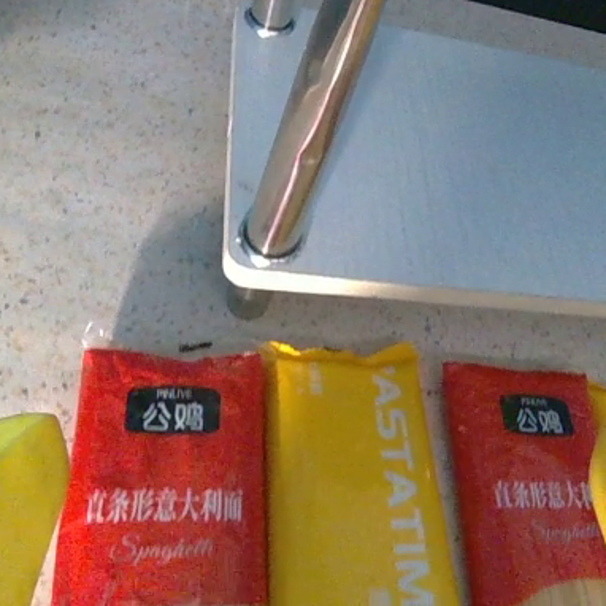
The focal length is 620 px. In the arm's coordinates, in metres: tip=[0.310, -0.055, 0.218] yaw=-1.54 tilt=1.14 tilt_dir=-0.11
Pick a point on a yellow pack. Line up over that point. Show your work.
Yellow pack: pixel (359, 536)
Where the gripper would land: (187, 592)
Error right in the picture ≈ 0.070 m
Error up in the picture ≈ 0.025 m
Picture right, in the arm's axes = (cos(yaw), sin(yaw)) = (cos(-1.54), sin(-1.54)) = (0.031, -1.000)
Picture up, in the arm's axes = (-sin(yaw), cos(yaw)) = (1.000, 0.031)
Move = error right · picture right + error up · picture up = 0.070 · (0.031, -1.000) + 0.025 · (1.000, 0.031) = (0.027, -0.069) m
Goal = tip + move = (0.310, -0.055) + (0.027, -0.069) = (0.337, -0.124) m
Length of the move = √(0.027² + (-0.069)²) = 0.074 m
Already lined up (within 0.02 m)? 0.074 ≥ 0.02, so no
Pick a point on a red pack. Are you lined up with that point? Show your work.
Red pack: pixel (162, 529)
Where the gripper would land: (187, 592)
Error right in the picture ≈ -0.013 m
Error up in the picture ≈ 0.021 m
Picture right, in the arm's axes = (cos(yaw), sin(yaw)) = (cos(-1.54), sin(-1.54)) = (0.031, -1.000)
Picture up, in the arm's axes = (-sin(yaw), cos(yaw)) = (1.000, 0.031)
Move = error right · picture right + error up · picture up = -0.013 · (0.031, -1.000) + 0.021 · (1.000, 0.031) = (0.021, 0.014) m
Goal = tip + move = (0.310, -0.055) + (0.021, 0.014) = (0.331, -0.041) m
Length of the move = √(0.021² + 0.014²) = 0.025 m
Lined up (within 0.02 m)? 0.025 ≥ 0.02, so no
